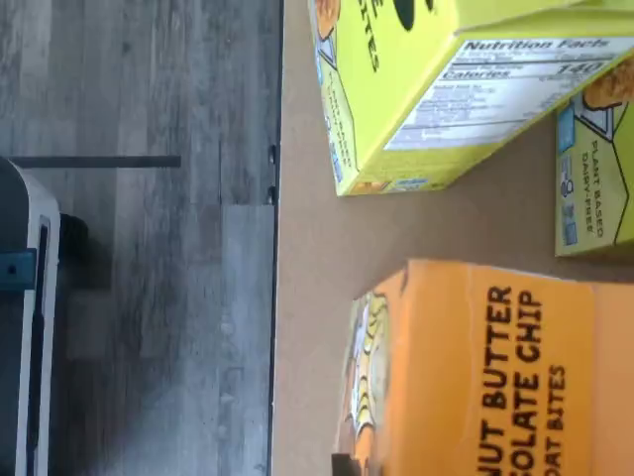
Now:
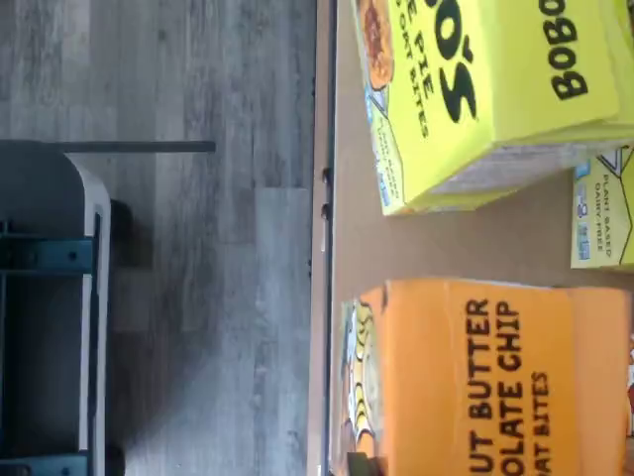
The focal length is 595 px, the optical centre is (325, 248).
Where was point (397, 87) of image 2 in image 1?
[344, 22]
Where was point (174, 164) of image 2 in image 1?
[136, 179]
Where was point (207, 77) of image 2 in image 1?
[173, 91]
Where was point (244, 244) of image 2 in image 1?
[209, 264]
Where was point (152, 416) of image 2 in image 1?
[107, 451]
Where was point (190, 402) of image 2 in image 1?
[149, 434]
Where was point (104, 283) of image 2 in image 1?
[50, 300]
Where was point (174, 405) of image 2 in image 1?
[132, 437]
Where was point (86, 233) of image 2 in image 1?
[29, 245]
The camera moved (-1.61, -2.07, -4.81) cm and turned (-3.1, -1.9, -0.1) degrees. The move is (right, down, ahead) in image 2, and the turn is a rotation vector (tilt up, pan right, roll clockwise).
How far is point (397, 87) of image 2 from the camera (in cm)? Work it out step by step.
In image 1: (344, 22)
Lens distortion: small
Corrected for the turn = (344, 22) rotated by (3.1, 1.9, 0.1) degrees = (365, -16)
Shift in y = -16 - 87 = -103 px
Pixels from centre = -16 - 248 = -264 px
Depth = (focal length * move down - pixels from centre * move ahead) / shift = (595 * (-2.07) - (-264) * (-4.81)) / (-103) = (-1231.65 - 1269.84) / (-103) = -2501.49 / (-103) = 24.3 cm
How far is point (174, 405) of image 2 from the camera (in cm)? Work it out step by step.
In image 1: (132, 437)
Lens distortion: small
Corrected for the turn = (132, 437) rotated by (3.1, 1.9, 0.1) degrees = (156, 400)
Shift in x = 156 - 174 = -18 px
Pixels from centre = 156 - 325 = -169 px
Depth = (focal length * move right - pixels from centre * move ahead) / shift = (595 * (-1.61) - (-169) * (-4.81)) / (-18) = (-957.95 - 812.89) / (-18) = -1770.84 / (-18) = 98.4 cm
